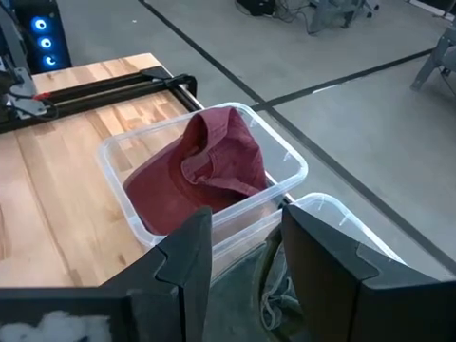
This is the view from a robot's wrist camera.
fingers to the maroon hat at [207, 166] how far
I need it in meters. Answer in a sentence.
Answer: The maroon hat at [207, 166] is located 0.324 m from the end effector's fingertips.
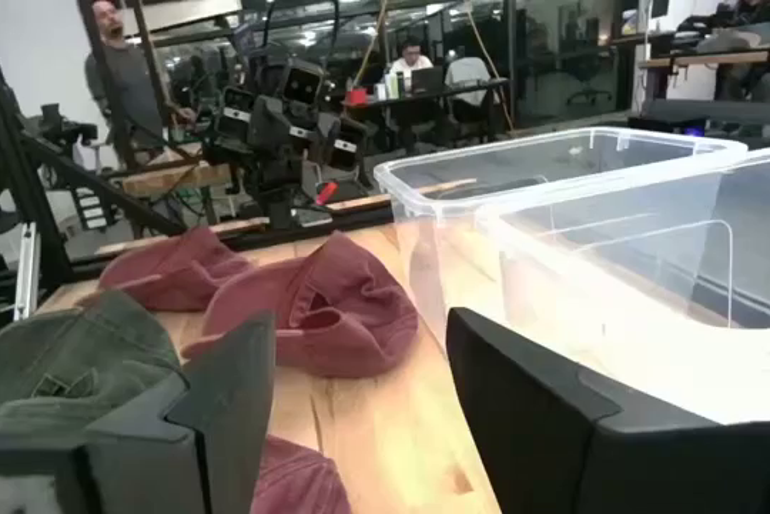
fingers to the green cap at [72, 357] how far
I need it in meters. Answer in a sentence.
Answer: The green cap at [72, 357] is located 0.417 m from the end effector's fingertips.
